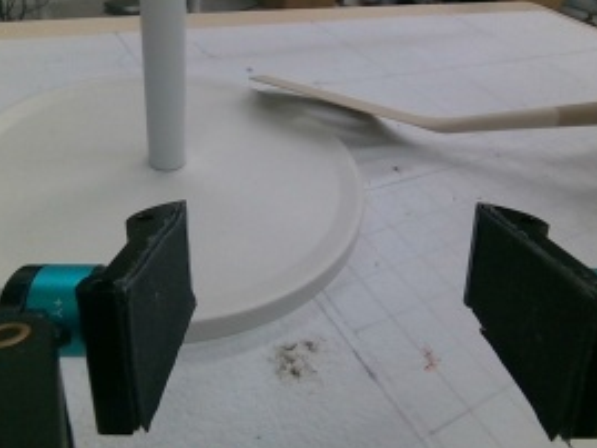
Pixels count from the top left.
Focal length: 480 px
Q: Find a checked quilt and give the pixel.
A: No checked quilt in view
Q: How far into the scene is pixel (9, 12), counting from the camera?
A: 1.881 meters
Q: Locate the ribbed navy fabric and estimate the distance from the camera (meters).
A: Not in this picture
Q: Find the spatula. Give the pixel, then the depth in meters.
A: (504, 120), 0.323 meters
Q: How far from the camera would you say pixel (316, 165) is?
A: 0.275 meters
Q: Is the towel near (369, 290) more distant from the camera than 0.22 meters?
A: No towel visible
